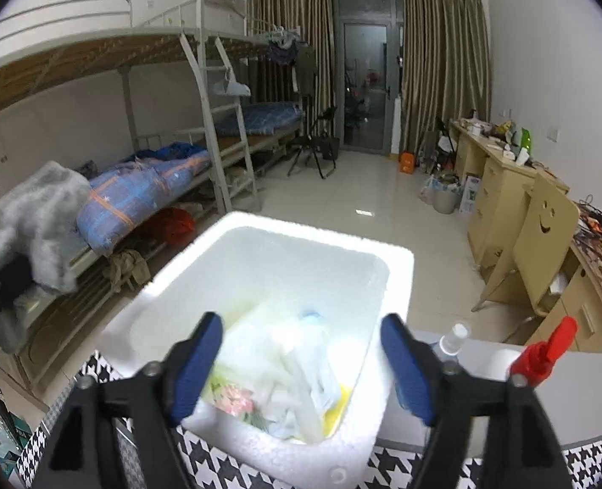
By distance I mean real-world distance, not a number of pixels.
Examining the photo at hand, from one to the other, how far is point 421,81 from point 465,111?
68.4cm

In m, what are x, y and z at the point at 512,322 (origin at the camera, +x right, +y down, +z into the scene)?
(1.225, 0.447, 1.083)

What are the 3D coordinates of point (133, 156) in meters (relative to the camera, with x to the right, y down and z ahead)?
(-1.424, -0.759, 1.792)

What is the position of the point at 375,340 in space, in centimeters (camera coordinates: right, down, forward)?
(4.0, 5.2, 13.0)

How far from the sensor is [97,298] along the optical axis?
121.4cm

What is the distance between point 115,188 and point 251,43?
1.88m

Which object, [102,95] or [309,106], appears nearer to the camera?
[102,95]

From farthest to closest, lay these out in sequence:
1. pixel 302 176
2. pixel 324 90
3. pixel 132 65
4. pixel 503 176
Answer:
1. pixel 324 90
2. pixel 302 176
3. pixel 132 65
4. pixel 503 176

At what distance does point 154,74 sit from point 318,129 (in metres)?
1.91

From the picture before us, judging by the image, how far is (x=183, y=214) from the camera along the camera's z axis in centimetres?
165.2

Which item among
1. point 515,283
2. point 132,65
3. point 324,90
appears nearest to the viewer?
point 515,283

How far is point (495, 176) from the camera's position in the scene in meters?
1.24

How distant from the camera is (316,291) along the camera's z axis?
0.769 ft

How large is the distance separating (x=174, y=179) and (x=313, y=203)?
121.3 cm

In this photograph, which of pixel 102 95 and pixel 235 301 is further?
pixel 102 95

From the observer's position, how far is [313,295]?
0.783ft

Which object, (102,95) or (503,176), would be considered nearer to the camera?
(503,176)

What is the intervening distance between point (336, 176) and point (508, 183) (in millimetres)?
1865

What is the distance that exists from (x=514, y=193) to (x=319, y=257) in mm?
1569

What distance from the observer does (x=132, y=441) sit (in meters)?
0.18

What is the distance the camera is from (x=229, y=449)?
3.25 inches

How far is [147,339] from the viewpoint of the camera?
0.487ft

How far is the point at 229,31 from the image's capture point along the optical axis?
2.54 meters
